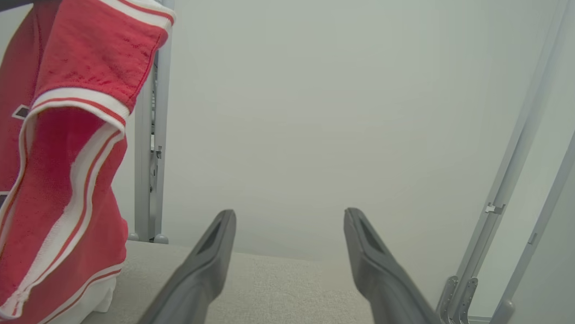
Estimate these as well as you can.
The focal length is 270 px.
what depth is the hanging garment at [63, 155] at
7.2 inches

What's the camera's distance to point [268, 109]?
28.8 inches

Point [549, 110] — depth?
29.6 inches

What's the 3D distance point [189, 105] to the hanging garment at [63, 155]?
22.2 inches

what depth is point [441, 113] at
29.9 inches

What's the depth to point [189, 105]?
28.3 inches

